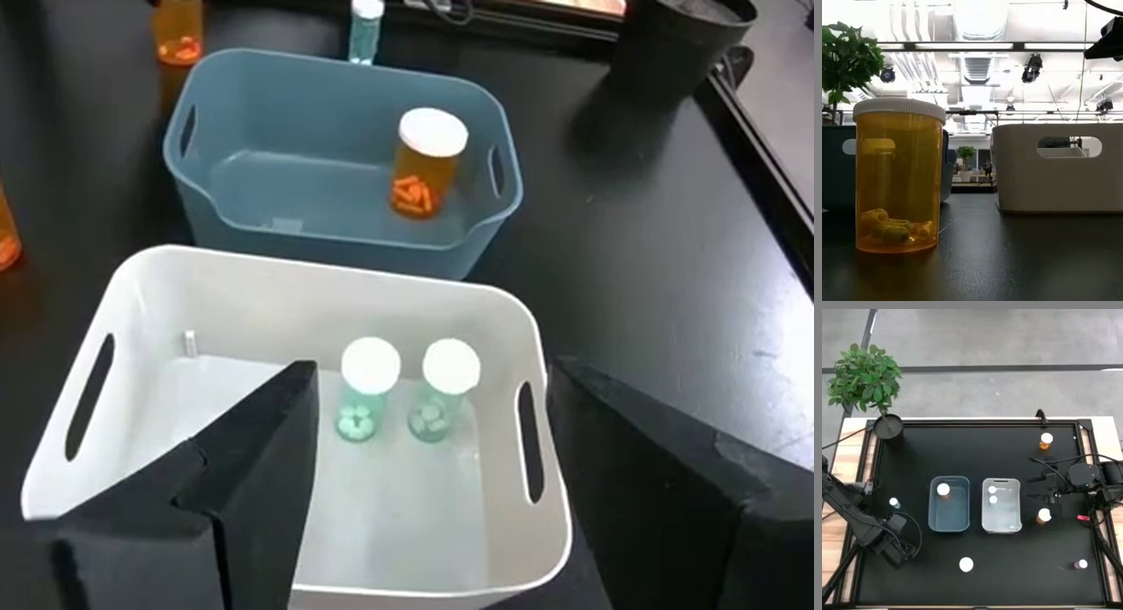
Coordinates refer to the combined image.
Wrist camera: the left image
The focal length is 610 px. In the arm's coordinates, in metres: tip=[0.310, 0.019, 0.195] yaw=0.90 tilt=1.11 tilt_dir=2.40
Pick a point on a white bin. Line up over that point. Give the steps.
White bin: pixel (131, 376)
Where the gripper would land: (361, 608)
Offset right in the image ≈ -0.111 m
Offset up in the image ≈ 0.102 m
Image right, in the arm's axes = (cos(yaw), sin(yaw)) = (cos(0.90), sin(0.90)) = (0.622, 0.783)
Image up, in the arm's axes = (-sin(yaw), cos(yaw)) = (-0.783, 0.622)
Move = offset right * image right + offset up * image up = -0.111 * (0.622, 0.783) + 0.102 * (-0.783, 0.622) = (-0.149, -0.023) m
New position = tip + move = (0.310, 0.019) + (-0.149, -0.023) = (0.161, -0.004) m
Length of the move = sqrt((-0.149)^2 + (-0.023)^2) = 0.151 m
Lined up before moving (within 0.02 m)? 0.151 >= 0.02, so no
